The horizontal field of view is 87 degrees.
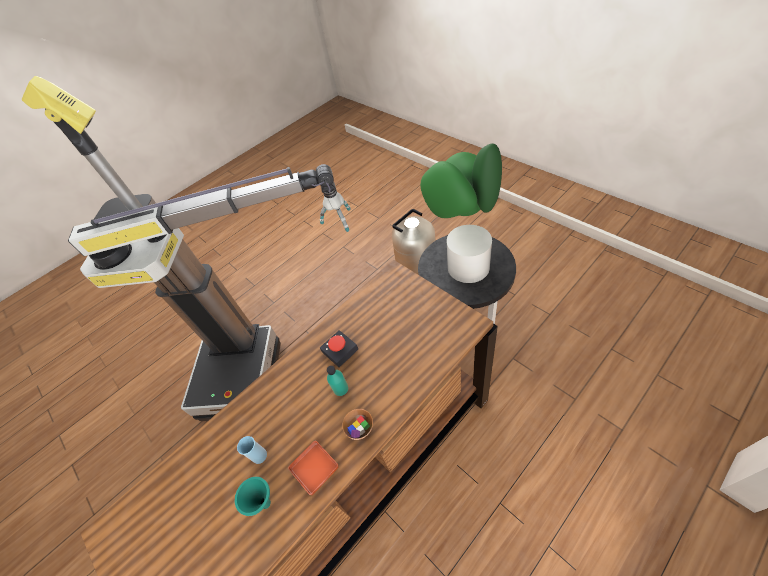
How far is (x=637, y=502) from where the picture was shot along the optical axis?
205.6 cm

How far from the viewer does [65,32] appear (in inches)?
124.19

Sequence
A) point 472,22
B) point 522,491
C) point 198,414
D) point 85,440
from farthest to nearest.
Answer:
1. point 472,22
2. point 85,440
3. point 198,414
4. point 522,491

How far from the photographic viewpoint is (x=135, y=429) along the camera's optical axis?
8.911ft

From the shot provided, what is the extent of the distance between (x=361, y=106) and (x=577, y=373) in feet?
13.020

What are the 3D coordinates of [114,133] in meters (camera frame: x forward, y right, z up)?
(3.707, -2.453, 1.406)

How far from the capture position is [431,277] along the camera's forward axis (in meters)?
2.354

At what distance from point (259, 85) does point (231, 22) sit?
2.064 feet

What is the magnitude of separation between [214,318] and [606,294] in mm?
2578

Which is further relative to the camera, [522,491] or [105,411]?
[105,411]

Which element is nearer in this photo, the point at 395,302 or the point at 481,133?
the point at 395,302

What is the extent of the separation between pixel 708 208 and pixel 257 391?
3287mm

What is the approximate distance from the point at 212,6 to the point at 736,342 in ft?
16.168

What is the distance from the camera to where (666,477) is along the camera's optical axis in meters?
2.105

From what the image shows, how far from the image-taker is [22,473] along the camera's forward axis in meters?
2.638

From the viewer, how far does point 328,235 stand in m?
3.622

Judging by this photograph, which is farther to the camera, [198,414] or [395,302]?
[198,414]

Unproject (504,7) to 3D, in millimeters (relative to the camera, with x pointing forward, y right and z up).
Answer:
(3061, 905, 2108)

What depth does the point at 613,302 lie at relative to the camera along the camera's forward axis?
9.139 ft

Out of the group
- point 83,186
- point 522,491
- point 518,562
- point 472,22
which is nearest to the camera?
point 518,562

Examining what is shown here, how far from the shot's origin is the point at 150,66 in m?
3.655

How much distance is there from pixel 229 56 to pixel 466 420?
4075 millimetres

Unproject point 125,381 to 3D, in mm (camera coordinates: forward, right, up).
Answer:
(2967, -1883, -681)
